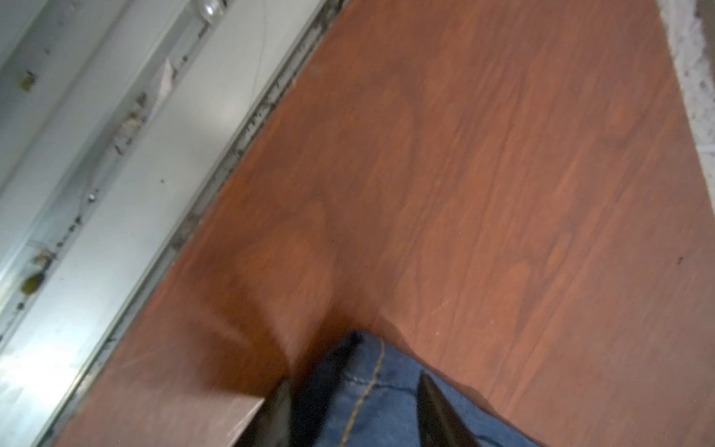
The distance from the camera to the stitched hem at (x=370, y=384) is 4 in.
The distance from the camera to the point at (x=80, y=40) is 3 in.
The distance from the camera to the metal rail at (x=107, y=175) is 3 in.
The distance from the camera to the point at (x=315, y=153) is 3 in.
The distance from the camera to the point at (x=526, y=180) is 5 in.
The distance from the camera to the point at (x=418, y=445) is 4 in.
